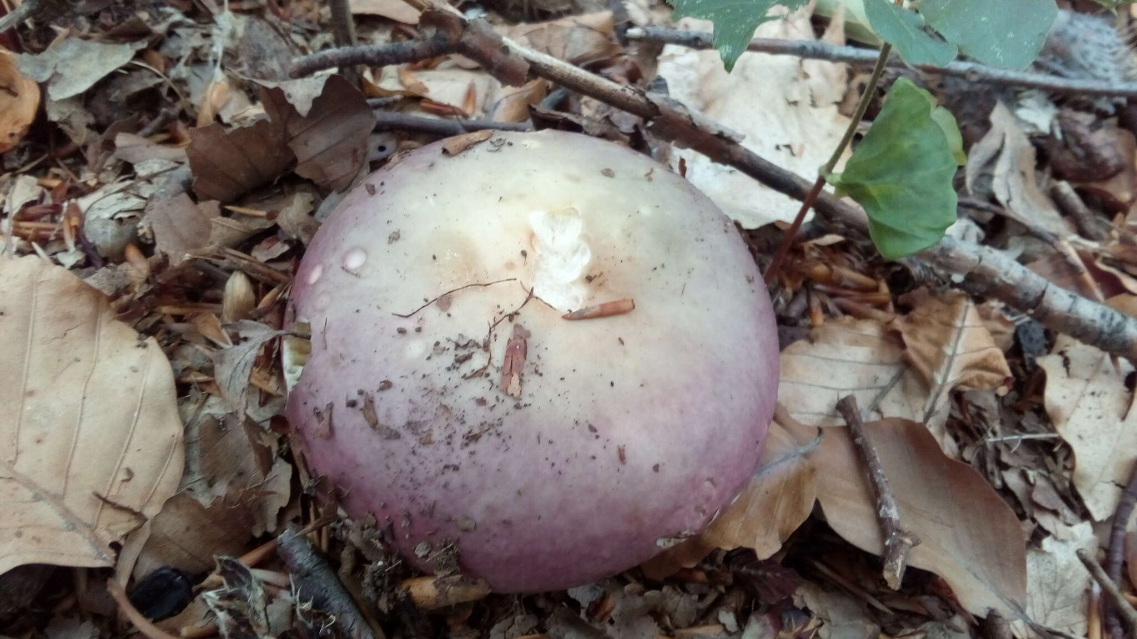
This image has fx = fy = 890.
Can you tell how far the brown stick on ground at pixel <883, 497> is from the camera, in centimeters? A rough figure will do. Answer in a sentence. The estimated depth of the brown stick on ground at pixel <883, 497> from the camera is 20 centimeters.
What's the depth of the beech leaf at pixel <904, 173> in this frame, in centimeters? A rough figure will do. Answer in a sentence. From the viewpoint of this photo, the beech leaf at pixel <904, 173> is 19 centimeters away.
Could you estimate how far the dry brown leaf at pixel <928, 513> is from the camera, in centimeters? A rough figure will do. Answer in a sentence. In camera coordinates, the dry brown leaf at pixel <928, 513> has a depth of 21 centimeters.
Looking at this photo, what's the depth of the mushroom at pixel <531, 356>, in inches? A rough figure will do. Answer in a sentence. Along the camera's viewing axis, the mushroom at pixel <531, 356> is 6 inches out.
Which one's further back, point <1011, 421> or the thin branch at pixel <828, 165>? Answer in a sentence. Measured from the camera, the farther of point <1011, 421> and the thin branch at pixel <828, 165> is point <1011, 421>.
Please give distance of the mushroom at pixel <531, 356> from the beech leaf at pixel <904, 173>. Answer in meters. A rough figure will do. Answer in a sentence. From the mushroom at pixel <531, 356> to the beech leaf at pixel <904, 173> it is 0.09 meters.
